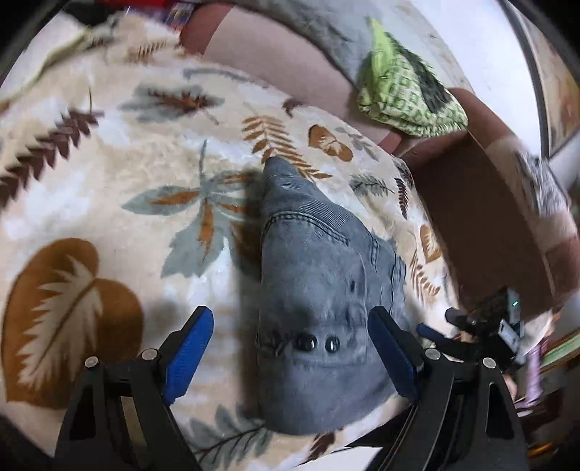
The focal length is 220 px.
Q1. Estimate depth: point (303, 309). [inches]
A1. 5.8 in.

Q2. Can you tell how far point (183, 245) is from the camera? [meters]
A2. 0.167 m.

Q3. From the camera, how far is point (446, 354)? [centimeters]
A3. 25.5 cm.

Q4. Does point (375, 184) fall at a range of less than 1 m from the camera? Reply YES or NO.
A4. YES.

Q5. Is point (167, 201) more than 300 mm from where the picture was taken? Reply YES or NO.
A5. NO.

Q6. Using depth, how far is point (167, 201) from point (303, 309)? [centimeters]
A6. 14.6 cm.

